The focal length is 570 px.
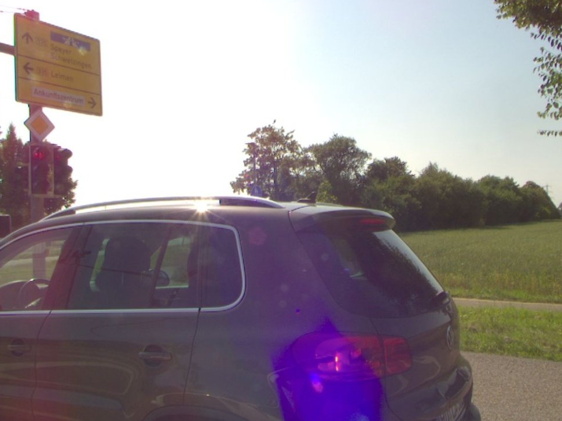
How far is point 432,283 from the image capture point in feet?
9.24

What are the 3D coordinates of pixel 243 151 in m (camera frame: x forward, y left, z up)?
(73.66, 4.85, 7.29)

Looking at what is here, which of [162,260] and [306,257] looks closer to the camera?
[306,257]

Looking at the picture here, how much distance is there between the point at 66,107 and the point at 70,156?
1.38 meters

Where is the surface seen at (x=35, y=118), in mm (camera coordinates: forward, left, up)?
(13829, 6035, 2160)

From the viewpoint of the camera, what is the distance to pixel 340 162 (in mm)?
46993

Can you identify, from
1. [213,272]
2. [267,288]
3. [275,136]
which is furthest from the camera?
[275,136]

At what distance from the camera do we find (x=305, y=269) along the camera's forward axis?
232 centimetres

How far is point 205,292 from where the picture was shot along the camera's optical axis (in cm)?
247

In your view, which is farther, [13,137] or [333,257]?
[13,137]

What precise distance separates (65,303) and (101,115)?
530 inches

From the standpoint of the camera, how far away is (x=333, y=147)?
1897 inches

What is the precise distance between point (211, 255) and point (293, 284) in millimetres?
471

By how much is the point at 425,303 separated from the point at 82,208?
1968 millimetres

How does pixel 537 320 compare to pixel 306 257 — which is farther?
pixel 537 320

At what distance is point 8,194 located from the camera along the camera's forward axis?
57.1 m

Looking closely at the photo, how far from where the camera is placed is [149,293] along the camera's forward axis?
2589 mm

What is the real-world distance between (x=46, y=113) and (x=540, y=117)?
11.2 metres

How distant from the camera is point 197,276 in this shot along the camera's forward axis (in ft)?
8.09

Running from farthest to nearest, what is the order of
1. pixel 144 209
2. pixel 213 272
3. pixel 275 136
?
pixel 275 136 > pixel 144 209 > pixel 213 272

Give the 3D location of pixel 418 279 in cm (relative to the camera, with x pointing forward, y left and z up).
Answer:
(276, -66, -32)

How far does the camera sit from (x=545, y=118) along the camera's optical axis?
936 centimetres

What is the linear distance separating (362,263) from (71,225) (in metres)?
1.59
